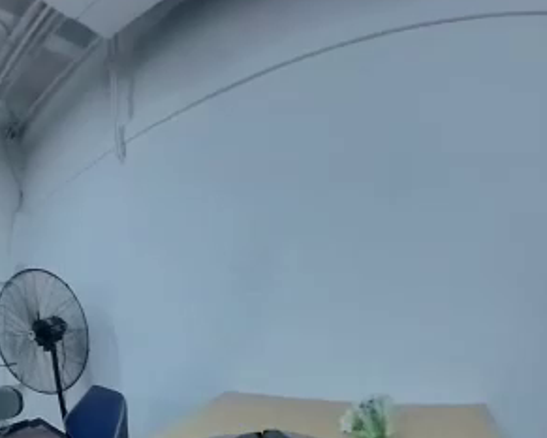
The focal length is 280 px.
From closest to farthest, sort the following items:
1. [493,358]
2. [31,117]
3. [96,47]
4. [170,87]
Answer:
[493,358]
[170,87]
[96,47]
[31,117]

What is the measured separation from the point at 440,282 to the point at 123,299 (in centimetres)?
158.0

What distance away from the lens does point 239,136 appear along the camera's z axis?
4.366 ft

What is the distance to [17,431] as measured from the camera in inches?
62.74

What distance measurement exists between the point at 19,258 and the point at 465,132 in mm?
3430

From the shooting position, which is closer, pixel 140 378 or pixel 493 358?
pixel 493 358

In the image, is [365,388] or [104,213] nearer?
[365,388]

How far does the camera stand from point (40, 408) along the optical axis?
1.797 m

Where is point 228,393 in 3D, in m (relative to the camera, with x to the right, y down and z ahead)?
(-0.189, 0.726, 1.026)

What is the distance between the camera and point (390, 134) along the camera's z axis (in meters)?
1.049

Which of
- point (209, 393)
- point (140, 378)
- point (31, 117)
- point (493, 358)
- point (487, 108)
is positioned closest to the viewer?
point (493, 358)

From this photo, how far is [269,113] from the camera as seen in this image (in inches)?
50.73

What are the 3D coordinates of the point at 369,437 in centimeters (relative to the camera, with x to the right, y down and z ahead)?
(27.1, 56.9, 59.5)

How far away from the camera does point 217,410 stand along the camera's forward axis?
2.806ft

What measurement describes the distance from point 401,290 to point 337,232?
311 mm

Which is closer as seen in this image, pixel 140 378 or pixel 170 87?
pixel 140 378

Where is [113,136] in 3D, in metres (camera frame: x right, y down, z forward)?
(-1.024, -0.580, 1.739)

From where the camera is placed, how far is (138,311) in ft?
4.602

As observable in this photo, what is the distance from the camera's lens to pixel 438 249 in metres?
0.894

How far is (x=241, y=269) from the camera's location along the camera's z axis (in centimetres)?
118.4

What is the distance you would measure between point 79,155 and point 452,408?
2.610 m

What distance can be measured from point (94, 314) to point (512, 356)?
7.047ft

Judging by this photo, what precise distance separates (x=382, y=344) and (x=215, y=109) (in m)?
1.307
